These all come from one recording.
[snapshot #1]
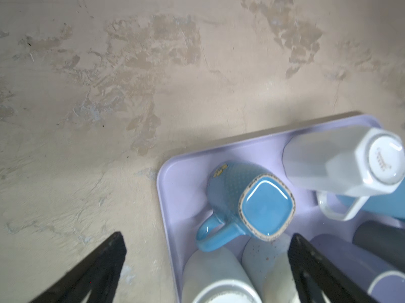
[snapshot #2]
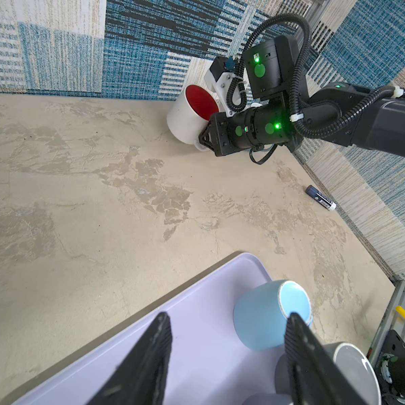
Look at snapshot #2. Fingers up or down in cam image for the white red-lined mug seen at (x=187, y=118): Up
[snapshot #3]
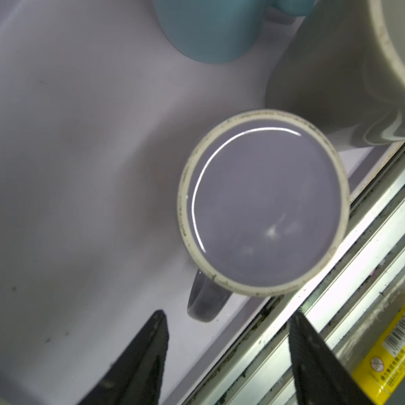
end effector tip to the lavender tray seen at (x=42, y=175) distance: 169 millimetres
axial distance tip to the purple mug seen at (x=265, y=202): 24 millimetres
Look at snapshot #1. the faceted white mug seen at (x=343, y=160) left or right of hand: Right
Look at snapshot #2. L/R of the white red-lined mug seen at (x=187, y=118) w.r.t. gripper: Left
